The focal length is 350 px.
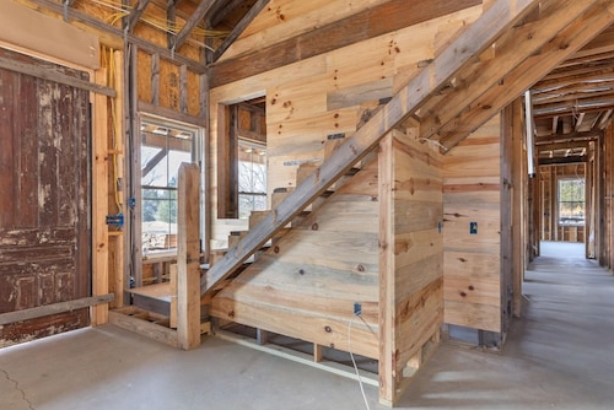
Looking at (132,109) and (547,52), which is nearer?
(547,52)

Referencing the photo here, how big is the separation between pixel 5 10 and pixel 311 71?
292cm

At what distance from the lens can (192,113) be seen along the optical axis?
16.1 ft

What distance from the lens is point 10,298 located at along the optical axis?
3.23m

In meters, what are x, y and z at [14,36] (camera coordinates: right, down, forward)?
(-2.71, -1.56, 3.29)

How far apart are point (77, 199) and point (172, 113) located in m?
1.59

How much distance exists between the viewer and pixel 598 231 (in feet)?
26.1

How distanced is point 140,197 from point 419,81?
3.54 meters

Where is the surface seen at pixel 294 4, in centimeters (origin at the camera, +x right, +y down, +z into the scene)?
(-15, -240, 422)

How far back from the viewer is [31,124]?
3405 millimetres

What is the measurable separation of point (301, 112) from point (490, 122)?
2.05 metres

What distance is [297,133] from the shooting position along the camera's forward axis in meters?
4.17

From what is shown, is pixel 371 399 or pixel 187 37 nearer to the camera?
pixel 371 399

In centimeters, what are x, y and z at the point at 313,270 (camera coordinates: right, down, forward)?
(5, 52, 271)

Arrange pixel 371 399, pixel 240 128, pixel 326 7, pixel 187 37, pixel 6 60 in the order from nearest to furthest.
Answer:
pixel 371 399 < pixel 6 60 < pixel 326 7 < pixel 187 37 < pixel 240 128

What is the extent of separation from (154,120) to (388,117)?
138 inches

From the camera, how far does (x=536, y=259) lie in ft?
29.1

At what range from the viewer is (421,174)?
2592mm

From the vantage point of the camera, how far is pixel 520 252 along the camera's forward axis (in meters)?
4.53

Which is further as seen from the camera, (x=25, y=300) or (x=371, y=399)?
(x=25, y=300)

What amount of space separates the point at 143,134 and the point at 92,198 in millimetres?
1054

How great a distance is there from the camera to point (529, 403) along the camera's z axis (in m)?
2.15

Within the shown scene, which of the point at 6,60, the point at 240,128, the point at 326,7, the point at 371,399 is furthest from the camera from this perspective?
the point at 240,128
